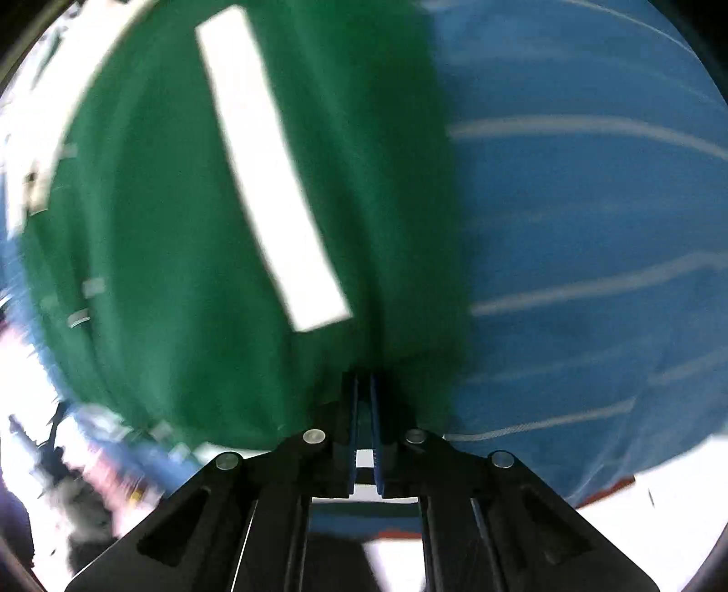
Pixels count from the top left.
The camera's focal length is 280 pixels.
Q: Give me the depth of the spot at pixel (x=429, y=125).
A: ~7 cm
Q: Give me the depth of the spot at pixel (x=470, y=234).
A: ~8 cm
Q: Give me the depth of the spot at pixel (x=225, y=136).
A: ~8 cm
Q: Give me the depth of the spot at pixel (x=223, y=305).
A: ~11 cm
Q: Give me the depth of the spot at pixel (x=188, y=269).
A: ~10 cm
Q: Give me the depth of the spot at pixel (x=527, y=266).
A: ~8 cm
